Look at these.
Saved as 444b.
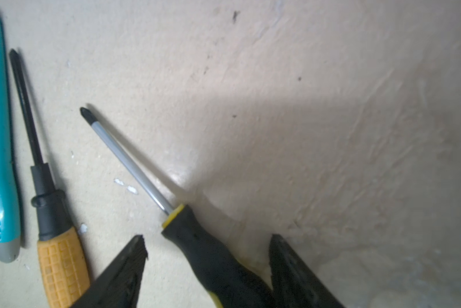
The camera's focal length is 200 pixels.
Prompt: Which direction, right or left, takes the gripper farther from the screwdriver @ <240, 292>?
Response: left

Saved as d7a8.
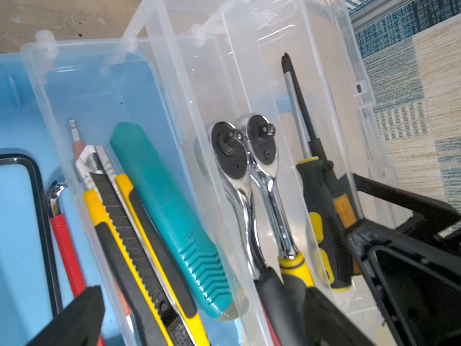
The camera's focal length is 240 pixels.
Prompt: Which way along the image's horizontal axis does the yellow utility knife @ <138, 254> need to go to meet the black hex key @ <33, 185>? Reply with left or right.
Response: left

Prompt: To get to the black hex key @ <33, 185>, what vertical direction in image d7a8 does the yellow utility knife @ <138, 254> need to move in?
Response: up

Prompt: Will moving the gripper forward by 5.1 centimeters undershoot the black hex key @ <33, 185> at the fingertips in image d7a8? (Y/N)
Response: Y

